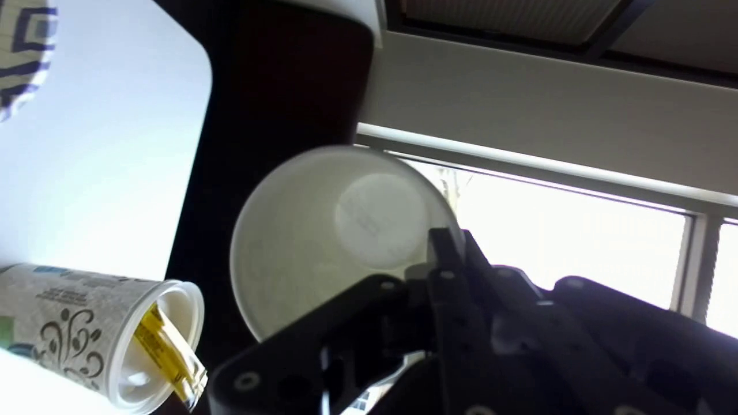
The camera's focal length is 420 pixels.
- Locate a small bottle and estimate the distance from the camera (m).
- small bottle not found
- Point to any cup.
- column 288, row 253
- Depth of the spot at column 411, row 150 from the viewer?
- ~1.122 m
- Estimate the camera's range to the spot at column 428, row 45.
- ~1.044 m
